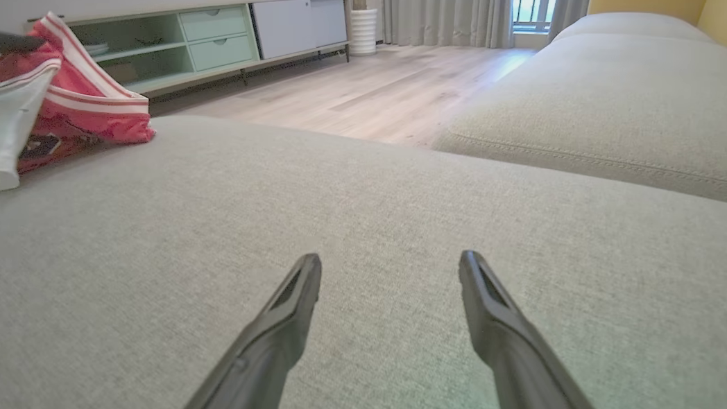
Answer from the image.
the garment at (73, 98) or the pale green sideboard at (218, 35) nearer camera: The garment
camera depth of the surface at (244, 52): 221.1 centimeters
farther item, the surface at (651, 313) vs the grey sofa seat at (634, 98): The grey sofa seat at (634, 98)
deeper object, the surface at (658, 224) vs the surface at (345, 25): The surface at (345, 25)
the pale green sideboard at (218, 35) ↔ the surface at (569, 170) distance: 217.3 centimeters
excess range of the surface at (245, 50) relative to the surface at (36, 52): 186.1 centimeters
measured depth of the surface at (569, 170): 40.4 centimeters
